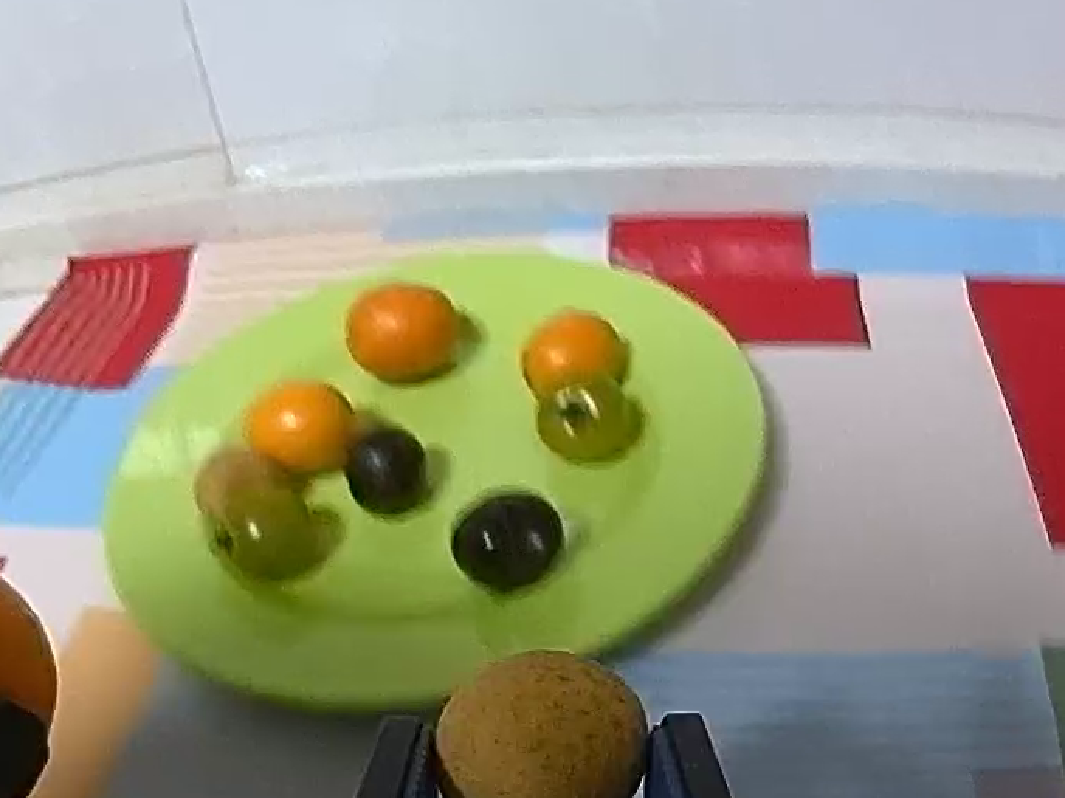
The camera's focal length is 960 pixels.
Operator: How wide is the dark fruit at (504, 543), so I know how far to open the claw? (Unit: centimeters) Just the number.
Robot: 2.9
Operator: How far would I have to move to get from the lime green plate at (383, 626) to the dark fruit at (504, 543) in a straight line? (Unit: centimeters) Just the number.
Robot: 4.2
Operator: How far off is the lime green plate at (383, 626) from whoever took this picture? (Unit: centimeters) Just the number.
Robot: 26.0
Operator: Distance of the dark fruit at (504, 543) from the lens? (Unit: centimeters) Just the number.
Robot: 25.3
